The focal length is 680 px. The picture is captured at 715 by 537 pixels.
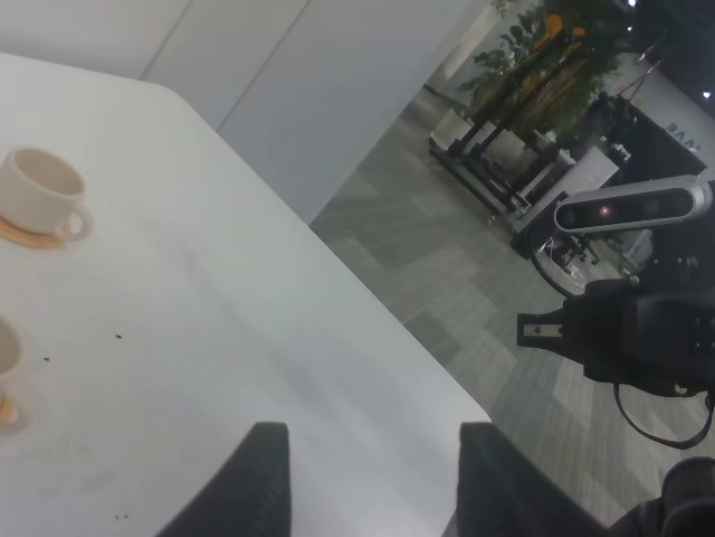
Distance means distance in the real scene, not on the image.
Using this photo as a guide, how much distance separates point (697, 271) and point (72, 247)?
17.28 inches

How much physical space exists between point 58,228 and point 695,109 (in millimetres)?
5696

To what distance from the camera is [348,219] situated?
329.7 cm

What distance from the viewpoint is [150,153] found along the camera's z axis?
0.75m

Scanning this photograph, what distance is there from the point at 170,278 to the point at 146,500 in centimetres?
23.2

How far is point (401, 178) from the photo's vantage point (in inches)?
172.49

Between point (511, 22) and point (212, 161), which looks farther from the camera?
point (511, 22)

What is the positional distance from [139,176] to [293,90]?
0.89 m

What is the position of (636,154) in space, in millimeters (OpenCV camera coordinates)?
(2096, -836, 5141)

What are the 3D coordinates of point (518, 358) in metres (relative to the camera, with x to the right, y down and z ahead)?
(0.793, 0.449, 3.333)

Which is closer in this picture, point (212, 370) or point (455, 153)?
point (212, 370)

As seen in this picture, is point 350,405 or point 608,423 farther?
point 608,423

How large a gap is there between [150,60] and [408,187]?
336.2 cm

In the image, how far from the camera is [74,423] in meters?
0.41

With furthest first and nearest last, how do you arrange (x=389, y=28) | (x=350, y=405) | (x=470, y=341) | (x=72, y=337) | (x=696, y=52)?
(x=696, y=52) > (x=470, y=341) > (x=389, y=28) > (x=350, y=405) > (x=72, y=337)

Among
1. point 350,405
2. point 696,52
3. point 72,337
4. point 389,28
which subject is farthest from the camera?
point 696,52

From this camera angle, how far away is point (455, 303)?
3.40 meters

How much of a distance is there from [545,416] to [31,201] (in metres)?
2.83

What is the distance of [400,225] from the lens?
373.1cm

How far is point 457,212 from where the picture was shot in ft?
15.58

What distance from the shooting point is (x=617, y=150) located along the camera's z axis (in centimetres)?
513.7

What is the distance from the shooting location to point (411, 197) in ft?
13.91

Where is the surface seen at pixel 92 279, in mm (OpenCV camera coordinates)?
(-200, 9, 517)
